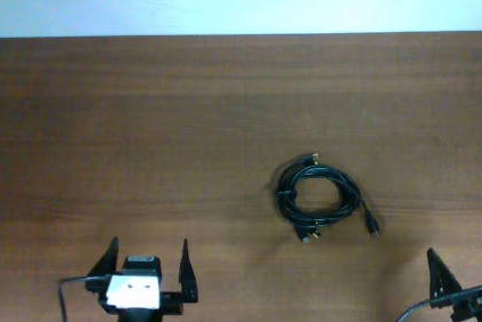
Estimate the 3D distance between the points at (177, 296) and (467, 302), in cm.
37.2
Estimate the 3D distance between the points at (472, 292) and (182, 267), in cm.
37.8
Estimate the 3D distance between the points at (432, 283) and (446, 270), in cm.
3.8
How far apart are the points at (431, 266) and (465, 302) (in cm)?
7.0
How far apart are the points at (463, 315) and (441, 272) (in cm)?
6.1
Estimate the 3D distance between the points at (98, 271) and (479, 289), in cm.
49.3
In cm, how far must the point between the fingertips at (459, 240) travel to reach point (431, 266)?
5.8
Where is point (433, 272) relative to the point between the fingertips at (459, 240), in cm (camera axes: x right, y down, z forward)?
-4.2, 4.2, -1.9
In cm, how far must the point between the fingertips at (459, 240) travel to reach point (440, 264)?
6.2
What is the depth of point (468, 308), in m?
0.655
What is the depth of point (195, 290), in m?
0.702
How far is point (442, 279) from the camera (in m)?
0.676
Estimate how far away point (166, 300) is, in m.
0.671
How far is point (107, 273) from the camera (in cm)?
72.9
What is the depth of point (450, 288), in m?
0.659
